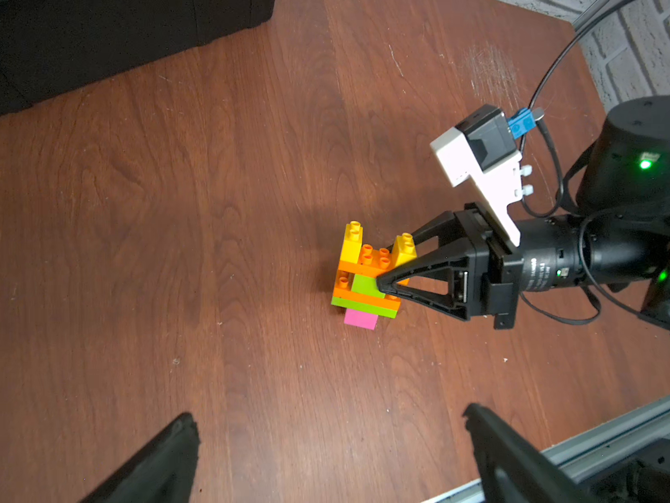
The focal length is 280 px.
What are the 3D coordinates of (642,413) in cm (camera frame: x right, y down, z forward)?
(45.9, 22.5, 40.9)

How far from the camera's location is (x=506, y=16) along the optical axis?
0.567m

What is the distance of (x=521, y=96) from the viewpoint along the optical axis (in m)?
0.516

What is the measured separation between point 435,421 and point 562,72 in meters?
0.688

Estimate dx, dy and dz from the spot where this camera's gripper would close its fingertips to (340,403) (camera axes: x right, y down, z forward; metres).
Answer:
(0.005, 0.090, 0.185)

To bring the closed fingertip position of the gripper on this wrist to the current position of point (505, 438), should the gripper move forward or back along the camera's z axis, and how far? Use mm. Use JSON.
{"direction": "back", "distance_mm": 20}

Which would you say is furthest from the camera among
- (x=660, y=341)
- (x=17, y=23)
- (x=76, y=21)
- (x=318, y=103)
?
(x=660, y=341)

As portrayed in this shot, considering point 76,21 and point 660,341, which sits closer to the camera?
point 76,21

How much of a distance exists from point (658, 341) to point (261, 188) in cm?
67.1

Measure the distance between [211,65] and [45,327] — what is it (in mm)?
295

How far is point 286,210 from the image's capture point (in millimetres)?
317

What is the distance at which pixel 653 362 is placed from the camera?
0.445 m

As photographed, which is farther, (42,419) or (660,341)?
(660,341)

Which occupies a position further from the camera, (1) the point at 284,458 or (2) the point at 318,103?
(2) the point at 318,103

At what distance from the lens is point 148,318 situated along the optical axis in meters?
0.250

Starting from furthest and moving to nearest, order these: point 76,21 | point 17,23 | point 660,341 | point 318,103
point 660,341 → point 318,103 → point 76,21 → point 17,23

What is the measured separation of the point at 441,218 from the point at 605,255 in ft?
0.405

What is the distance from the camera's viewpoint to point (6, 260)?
0.755 feet

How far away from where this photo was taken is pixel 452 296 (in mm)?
241

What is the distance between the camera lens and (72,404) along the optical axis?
218 millimetres

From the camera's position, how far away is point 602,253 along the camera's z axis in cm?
21.7

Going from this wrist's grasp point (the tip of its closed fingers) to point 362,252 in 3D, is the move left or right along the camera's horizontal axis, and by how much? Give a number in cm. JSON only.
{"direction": "right", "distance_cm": 2.5}

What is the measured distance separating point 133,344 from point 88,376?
0.118 feet

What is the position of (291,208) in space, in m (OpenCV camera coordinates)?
(-0.049, -0.045, 0.318)

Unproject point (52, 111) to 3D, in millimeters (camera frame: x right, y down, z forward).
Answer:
(-264, -123, 268)

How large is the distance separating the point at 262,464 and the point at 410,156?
0.376m

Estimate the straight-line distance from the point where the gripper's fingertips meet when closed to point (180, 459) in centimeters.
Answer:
4.7
